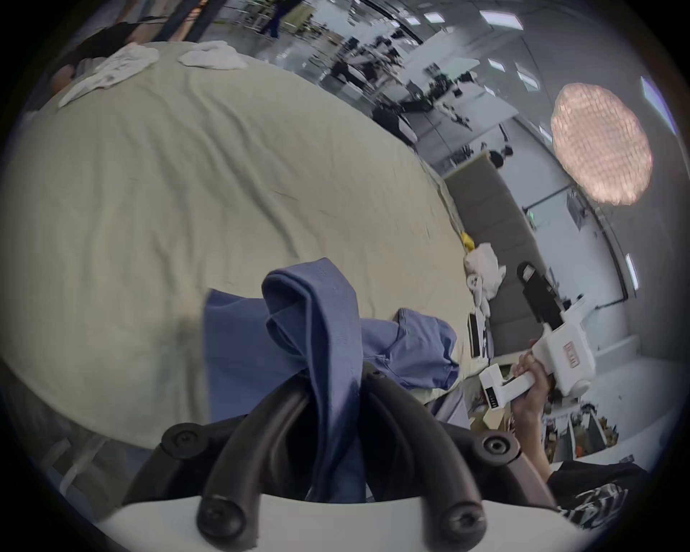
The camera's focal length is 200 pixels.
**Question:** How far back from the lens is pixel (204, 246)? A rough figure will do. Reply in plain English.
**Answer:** 8 inches or so.

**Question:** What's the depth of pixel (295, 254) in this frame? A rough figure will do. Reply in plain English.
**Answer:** It's about 11 inches away.

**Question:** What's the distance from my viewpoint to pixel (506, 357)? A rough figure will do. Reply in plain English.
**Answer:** Maybe 26 inches.

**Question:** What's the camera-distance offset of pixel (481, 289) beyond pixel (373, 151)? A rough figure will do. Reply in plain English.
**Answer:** Pixel (481, 289) is 4 inches farther back.

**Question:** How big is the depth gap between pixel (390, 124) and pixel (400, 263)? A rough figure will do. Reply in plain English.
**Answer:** Estimated 59 inches.

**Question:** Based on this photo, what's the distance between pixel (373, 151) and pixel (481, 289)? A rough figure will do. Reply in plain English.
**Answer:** Estimated: 27 inches.

